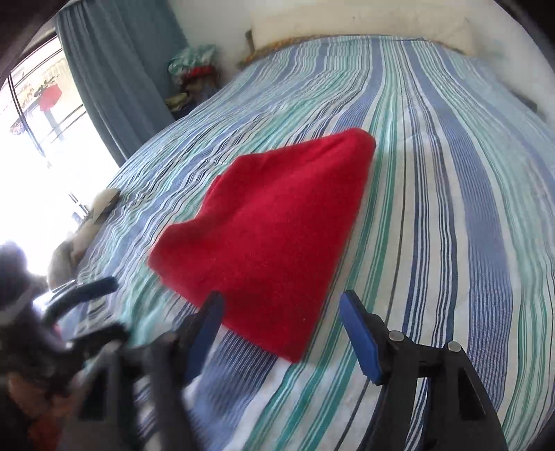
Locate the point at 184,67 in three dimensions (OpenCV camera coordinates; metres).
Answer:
(-0.918, -1.577, 1.376)

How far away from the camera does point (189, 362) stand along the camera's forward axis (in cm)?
6.4

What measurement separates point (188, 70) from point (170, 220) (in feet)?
6.596

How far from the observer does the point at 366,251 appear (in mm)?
166

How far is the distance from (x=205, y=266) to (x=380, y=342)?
14.6 centimetres

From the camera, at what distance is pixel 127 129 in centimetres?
122.2

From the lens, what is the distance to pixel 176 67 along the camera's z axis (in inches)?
53.90

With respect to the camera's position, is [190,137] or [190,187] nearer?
[190,187]

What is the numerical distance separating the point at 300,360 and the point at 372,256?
96 millimetres

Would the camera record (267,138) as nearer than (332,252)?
No

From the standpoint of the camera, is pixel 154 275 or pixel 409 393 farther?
pixel 154 275

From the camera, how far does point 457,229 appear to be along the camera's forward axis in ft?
0.482

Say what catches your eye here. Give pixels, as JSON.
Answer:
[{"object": "bright window", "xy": [37, 115]}]

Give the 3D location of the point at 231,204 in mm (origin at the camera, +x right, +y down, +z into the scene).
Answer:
(-53, -34, 219)

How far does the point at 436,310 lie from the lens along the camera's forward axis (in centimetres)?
11.6

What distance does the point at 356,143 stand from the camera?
21.8 cm

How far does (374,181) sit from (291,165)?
0.311 feet

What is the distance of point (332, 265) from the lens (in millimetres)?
161
